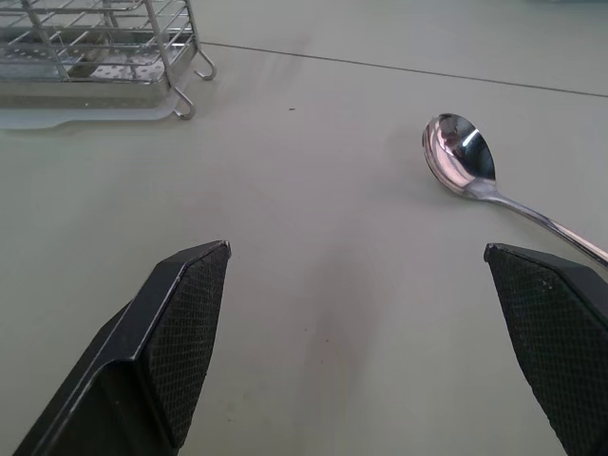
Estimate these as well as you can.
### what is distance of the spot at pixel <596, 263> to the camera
0.152 m.

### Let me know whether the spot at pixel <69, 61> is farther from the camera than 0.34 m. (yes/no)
No.

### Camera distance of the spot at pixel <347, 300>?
0.144 m.

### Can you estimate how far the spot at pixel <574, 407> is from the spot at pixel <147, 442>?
0.075 m.

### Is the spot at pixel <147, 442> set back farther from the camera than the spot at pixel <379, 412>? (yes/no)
No.

